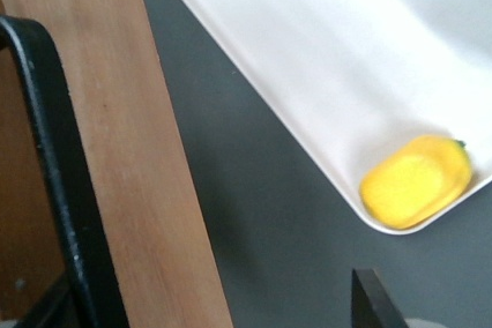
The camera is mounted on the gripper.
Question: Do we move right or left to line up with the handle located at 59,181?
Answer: left

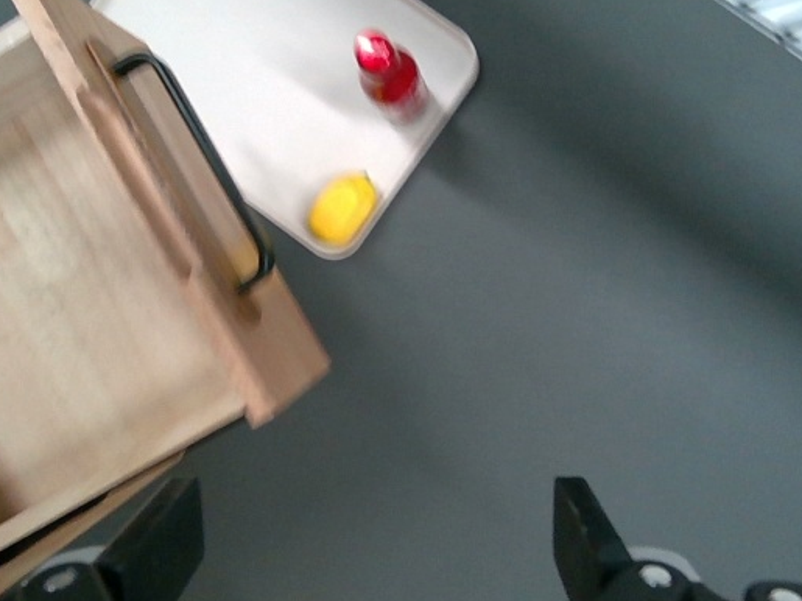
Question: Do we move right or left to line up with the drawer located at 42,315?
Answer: left

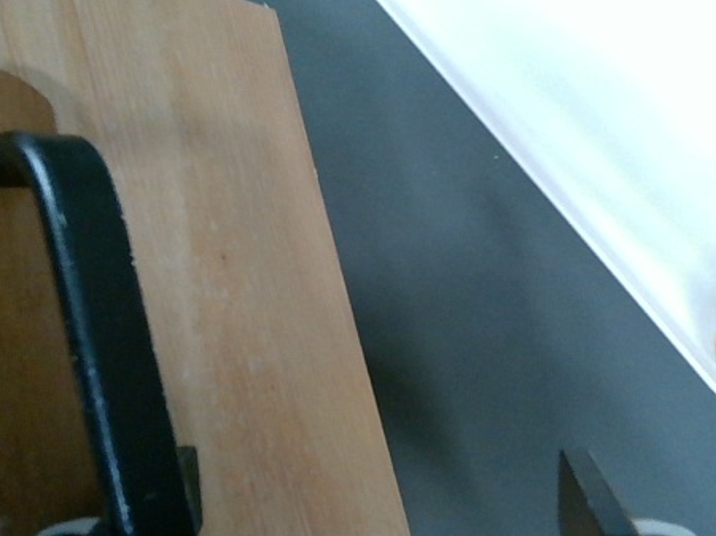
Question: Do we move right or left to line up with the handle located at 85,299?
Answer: left

